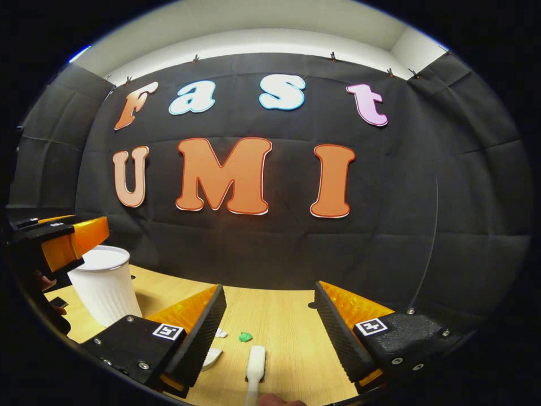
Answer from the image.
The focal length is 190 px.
### Next, the distance between pixel <407, 152> and pixel <314, 170>. Measure in centimeters. Number only.
43.2

### Checking: how far is pixel <133, 236> from my camera right now in centimeters? Number only.
63.3

### Would you say pixel <407, 152> lies more than 42 cm from where the camera is?
yes

### Could you estimate how far pixel <119, 141> is from the camera in centimeters? Number only.
60.3

### What is the direct line distance between pixel <133, 236> and pixel <119, 115> in centimeters? Number only.
69.8

### How much distance separates the camera from pixel <197, 138> in centimeters? Number only.
61.4

### How far into the scene is pixel <113, 166>, counting from the camera in centimeters? Number only.
59.8

### Based on this photo, what's the distance between pixel <119, 141> and pixel <113, 166> in centimeters? Number only.
13.6

